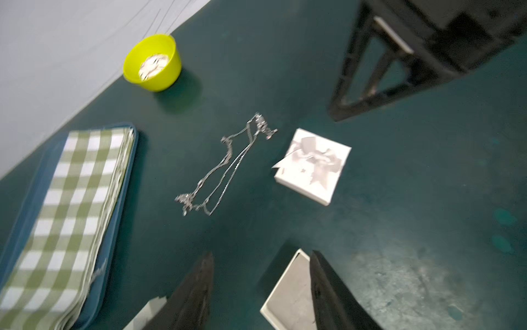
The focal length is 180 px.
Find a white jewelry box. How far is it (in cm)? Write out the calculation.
Position in the image: (311, 164)
Edge pixels: (298, 192), (320, 136)
Size in pixels = √((320 - 298)² + (192 - 136)²) = 60 px
True size ≈ 7.7 cm
Distance = focal length · true size / size in pixels = 180 · 7.7 / 60 = 23.1 cm
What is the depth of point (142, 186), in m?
0.319
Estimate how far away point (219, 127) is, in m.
0.328
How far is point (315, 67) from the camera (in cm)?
32.8
